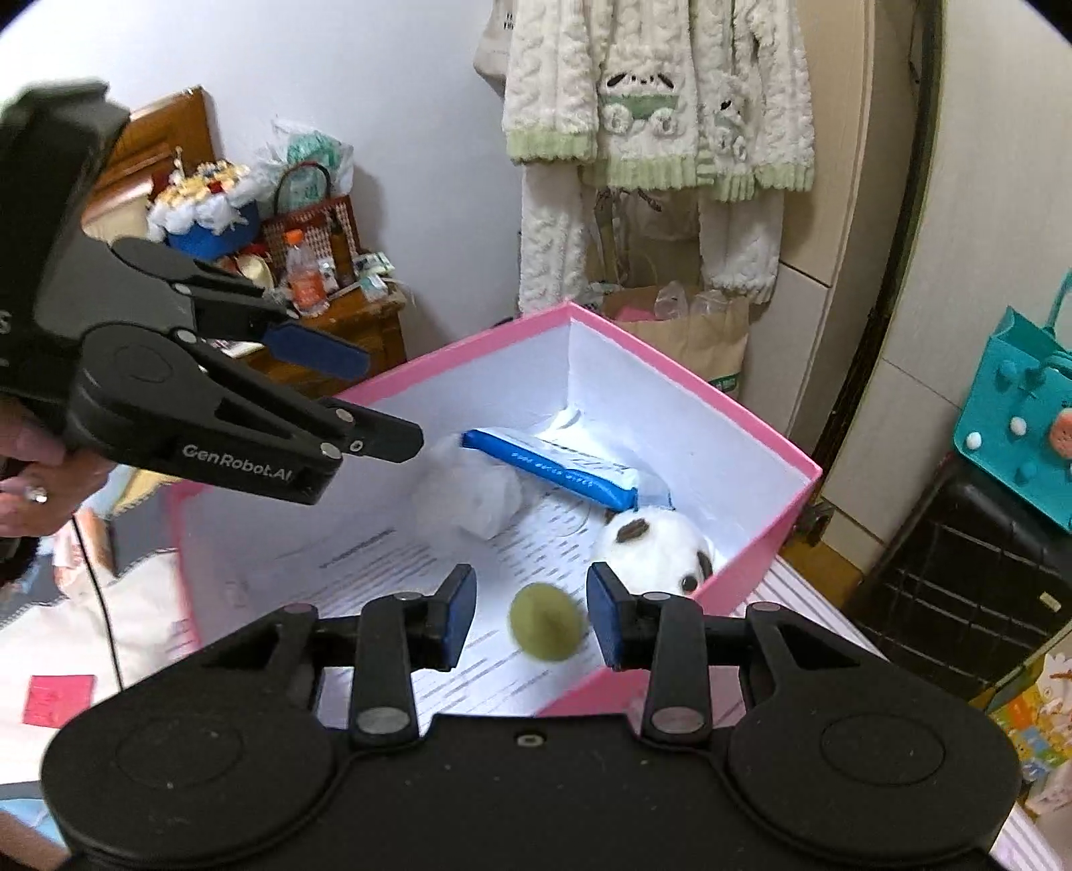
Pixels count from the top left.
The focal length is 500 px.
Ranking the objects by how close they appear to the image's bottom edge, closest first, does the blurred green ball at (545, 622) rank above the cluttered wooden nightstand at (336, 314)?
Answer:
yes
Suppose the pack at (557, 468) and the cluttered wooden nightstand at (336, 314) swapped spots. In the image, which side of the cluttered wooden nightstand at (336, 314) would the pack at (557, 468) then be on: right or left?
Answer:
left
Which side, left or right, should the arm veer to avoid clipping the cluttered wooden nightstand at (336, 314)?
Answer:
right
